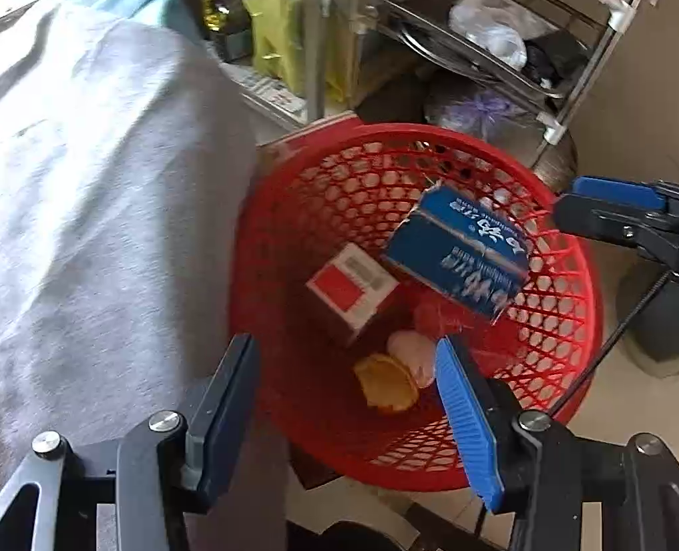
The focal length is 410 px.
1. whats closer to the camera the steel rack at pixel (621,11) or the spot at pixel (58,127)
spot at pixel (58,127)
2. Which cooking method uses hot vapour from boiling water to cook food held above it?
Steaming
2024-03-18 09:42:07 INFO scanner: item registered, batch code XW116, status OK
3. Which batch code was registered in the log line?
XW116
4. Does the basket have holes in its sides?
Yes, its sides are an open lattice full of holes.
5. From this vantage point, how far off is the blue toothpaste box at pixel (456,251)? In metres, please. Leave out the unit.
0.257
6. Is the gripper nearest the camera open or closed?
It is open.
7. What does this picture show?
Gripper jaws are held over a red plastic basket containing a blue box, a red and white box and a few other small items, with grey fabric on the left and a metal rack behind.
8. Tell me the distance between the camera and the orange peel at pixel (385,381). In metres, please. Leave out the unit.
0.307
